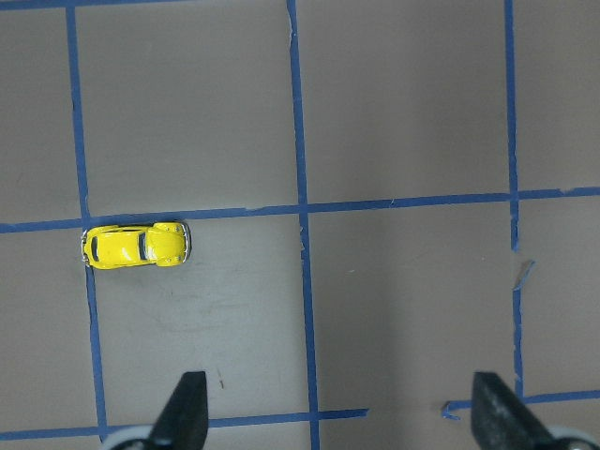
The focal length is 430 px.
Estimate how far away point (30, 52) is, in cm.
47.4
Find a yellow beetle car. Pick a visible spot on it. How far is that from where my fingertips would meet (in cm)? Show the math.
Where the fingertips would meet: pixel (336, 382), depth ≈ 16.0 cm
Yellow beetle car: pixel (161, 244), depth ≈ 45.9 cm
Ahead = object depth − fingertip depth = 45.9 − 16.0 = 29.9 cm
Right of the fingertips ≈ -16.1 cm
Down from the fingertips ≈ -3.9 cm
Total distance = √(ahead² + right² + down²) = √(29.9² + (-16.1)² + (-3.9)²) = 34.2 cm
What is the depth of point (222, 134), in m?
0.486
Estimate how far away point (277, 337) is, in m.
0.498
